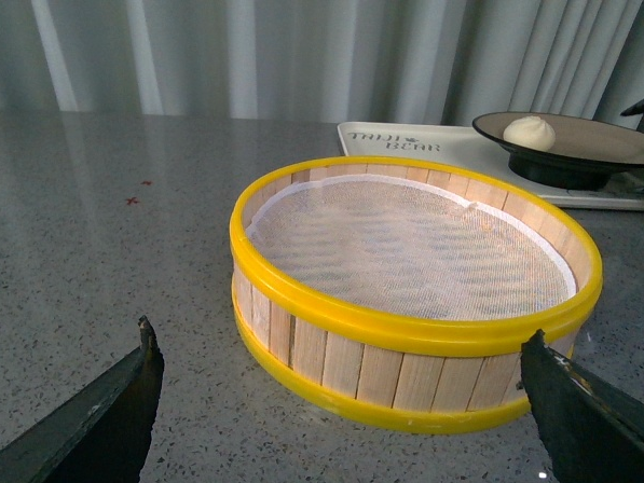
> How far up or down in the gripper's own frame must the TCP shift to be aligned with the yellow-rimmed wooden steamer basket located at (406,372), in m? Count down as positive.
0.066
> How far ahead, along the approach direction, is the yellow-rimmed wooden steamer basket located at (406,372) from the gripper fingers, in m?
0.063
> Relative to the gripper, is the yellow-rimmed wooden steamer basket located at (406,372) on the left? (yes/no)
no
